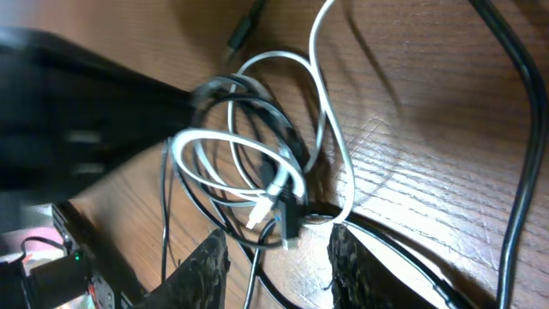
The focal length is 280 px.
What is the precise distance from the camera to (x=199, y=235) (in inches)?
9.94

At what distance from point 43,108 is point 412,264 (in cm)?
17.3

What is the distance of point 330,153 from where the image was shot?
0.508ft

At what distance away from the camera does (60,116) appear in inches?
4.27

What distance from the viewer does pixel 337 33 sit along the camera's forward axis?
0.465ft

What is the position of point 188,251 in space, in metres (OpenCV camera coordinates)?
(-0.081, 0.096, 0.270)

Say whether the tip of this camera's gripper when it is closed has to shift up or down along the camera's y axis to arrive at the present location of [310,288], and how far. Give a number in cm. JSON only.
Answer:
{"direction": "down", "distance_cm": 5.2}

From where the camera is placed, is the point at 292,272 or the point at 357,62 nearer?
the point at 357,62

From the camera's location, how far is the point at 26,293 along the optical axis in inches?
14.17

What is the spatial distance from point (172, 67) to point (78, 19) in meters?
0.223

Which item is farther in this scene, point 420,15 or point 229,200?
point 229,200

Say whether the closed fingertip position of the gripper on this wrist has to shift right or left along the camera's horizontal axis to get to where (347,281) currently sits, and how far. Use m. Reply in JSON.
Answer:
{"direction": "right", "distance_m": 0.023}

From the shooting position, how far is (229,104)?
0.195m

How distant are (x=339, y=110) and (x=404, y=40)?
0.043 meters

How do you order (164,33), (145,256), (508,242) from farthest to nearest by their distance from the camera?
(145,256)
(164,33)
(508,242)

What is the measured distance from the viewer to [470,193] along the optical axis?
0.116 meters

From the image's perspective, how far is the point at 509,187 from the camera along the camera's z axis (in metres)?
0.108

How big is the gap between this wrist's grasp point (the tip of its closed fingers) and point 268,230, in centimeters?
9.8

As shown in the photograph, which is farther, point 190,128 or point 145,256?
point 145,256

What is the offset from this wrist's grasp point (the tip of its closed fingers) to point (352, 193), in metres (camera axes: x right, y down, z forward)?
(0.043, -0.014, 0.053)

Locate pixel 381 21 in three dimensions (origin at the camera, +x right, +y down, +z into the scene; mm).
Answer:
(50, -61, 128)

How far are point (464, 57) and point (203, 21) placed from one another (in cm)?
16.8

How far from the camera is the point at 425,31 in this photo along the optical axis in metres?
0.118

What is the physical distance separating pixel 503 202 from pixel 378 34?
8.8 centimetres

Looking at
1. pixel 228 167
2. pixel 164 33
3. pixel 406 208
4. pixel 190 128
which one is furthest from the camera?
pixel 164 33

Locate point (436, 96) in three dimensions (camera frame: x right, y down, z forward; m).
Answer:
(0.070, -0.024, 0.119)

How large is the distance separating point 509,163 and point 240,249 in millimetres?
175
